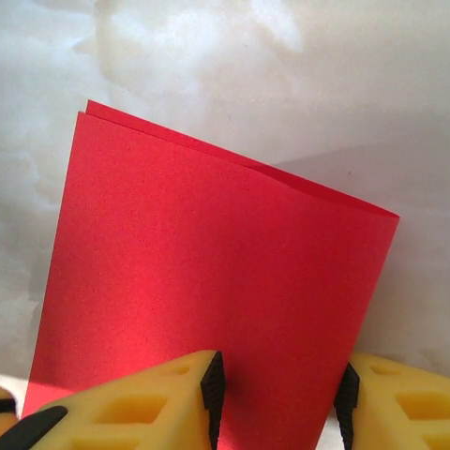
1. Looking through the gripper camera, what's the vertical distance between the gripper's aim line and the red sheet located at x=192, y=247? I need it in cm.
2.6 cm up in the wrist view.
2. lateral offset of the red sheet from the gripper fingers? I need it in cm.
My estimate is 2.3 cm to the left.
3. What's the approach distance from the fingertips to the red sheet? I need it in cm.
That'd be 1.7 cm.
